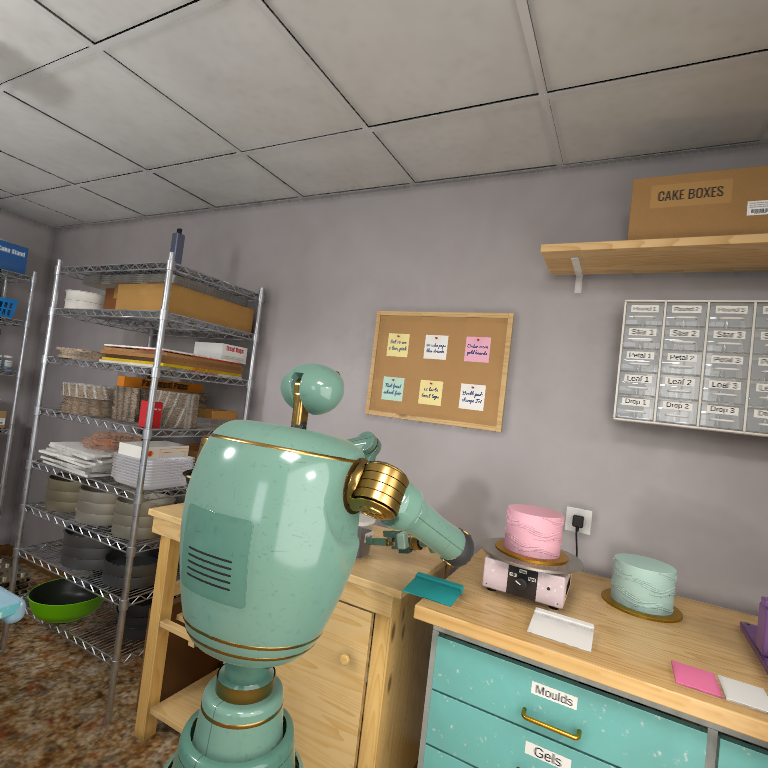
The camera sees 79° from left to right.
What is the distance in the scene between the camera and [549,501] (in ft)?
5.514

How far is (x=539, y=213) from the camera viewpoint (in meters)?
1.788

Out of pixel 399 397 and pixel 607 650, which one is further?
pixel 399 397

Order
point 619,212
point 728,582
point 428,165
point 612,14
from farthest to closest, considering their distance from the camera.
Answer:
point 428,165 → point 619,212 → point 728,582 → point 612,14

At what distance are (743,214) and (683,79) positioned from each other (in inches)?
15.91

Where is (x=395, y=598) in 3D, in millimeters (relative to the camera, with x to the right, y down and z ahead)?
(33, 623, 1347)

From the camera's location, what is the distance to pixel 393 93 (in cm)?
147.0

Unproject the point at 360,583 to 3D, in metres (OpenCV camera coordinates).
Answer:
(-0.069, 0.587, 1.365)

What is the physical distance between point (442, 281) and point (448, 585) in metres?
1.192

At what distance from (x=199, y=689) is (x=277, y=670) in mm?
680

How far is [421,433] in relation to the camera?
1930mm

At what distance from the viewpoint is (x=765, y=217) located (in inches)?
49.95

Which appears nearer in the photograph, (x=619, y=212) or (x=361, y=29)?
(x=361, y=29)

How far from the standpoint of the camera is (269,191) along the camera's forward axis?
2.315 m

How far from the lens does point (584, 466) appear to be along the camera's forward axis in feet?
5.374

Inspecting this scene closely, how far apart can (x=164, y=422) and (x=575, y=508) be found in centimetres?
168.8

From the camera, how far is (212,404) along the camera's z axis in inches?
98.21

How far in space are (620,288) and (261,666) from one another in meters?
1.573

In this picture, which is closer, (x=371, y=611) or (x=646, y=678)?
(x=646, y=678)

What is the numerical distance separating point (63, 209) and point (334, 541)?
3.137 metres

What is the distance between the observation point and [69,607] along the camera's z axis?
1.990 metres

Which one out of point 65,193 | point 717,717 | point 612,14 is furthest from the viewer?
point 65,193

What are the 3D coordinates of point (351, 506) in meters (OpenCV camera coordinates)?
(-0.069, 0.259, 0.982)
